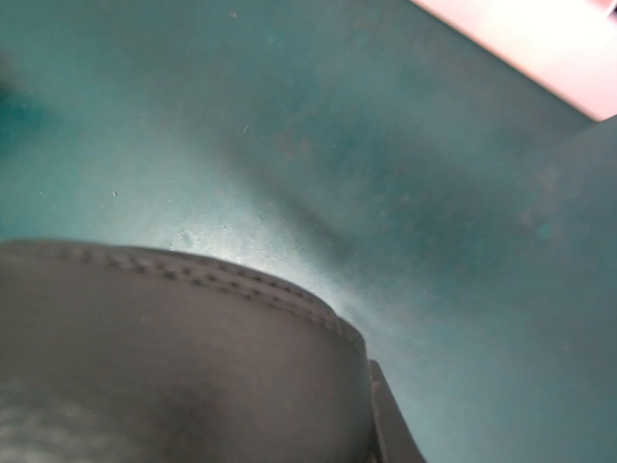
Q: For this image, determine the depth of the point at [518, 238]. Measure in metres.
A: 0.23 m
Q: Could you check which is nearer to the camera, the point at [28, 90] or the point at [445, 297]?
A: The point at [445, 297]
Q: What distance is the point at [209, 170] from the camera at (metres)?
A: 0.27 m
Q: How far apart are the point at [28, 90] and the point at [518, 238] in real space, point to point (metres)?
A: 0.51 m
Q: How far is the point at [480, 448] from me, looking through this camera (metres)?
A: 0.23 m
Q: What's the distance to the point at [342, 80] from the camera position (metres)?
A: 0.26 m
